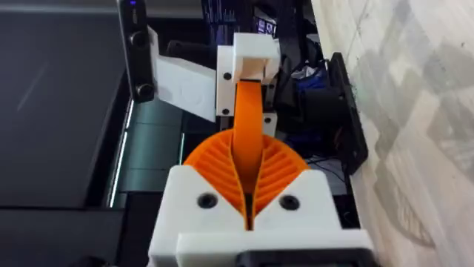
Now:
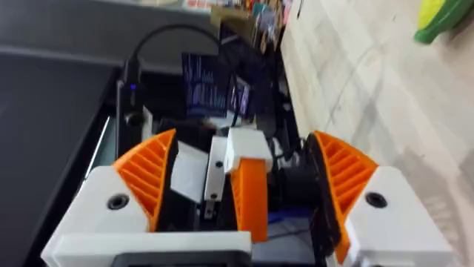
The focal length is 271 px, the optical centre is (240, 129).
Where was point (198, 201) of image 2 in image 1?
[213, 120]
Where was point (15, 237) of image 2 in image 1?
[73, 182]
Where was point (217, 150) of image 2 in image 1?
[223, 61]
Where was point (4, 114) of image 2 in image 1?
[43, 73]
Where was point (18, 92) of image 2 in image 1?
[50, 51]
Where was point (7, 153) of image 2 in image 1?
[52, 109]
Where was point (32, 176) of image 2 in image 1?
[77, 129]
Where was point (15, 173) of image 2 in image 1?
[62, 127]
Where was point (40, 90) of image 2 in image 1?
[69, 48]
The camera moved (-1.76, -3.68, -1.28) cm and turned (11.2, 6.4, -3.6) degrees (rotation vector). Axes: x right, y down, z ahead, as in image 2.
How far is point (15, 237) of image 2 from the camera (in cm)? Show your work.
In image 1: (73, 182)
Lens distortion: small
Without the rotation = (73, 182) rotated by (-11.2, -6.4, 3.6) degrees = (11, 234)
Parallax in x = 11 − 15 = -4 px, too small to triangulate
Depth by eye ≈ 203.0 cm
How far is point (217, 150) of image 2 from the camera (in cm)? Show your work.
In image 1: (223, 61)
Lens distortion: small
Without the rotation = (223, 61) rotated by (-11.2, -6.4, 3.6) degrees = (196, 113)
Parallax in y = 113 − 150 = -37 px
Pixels from centre = 113 − 129 = -16 px
Depth = (focal length × move down − pixels from centre × move ahead) / parallax = (271 × (-3.68) − (-16) × (-1.28)) / (-37) = (-997.28 − 20.48) / (-37) = -1017.76 / (-37) = 27.5 cm
